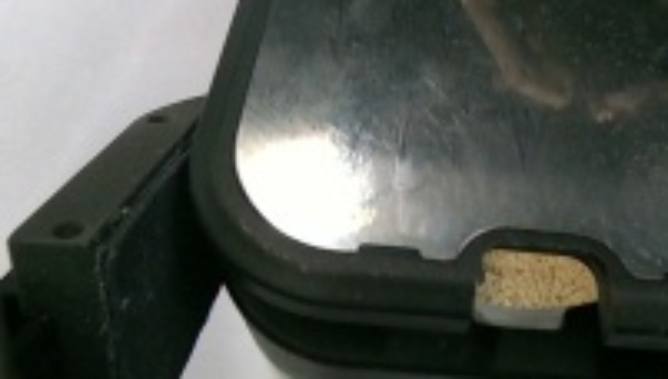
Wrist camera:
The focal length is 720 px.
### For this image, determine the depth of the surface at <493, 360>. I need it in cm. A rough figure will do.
7cm

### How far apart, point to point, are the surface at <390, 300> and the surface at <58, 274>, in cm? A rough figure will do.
3cm

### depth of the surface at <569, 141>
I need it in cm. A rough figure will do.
7cm

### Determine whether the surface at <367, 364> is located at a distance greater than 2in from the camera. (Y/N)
Y

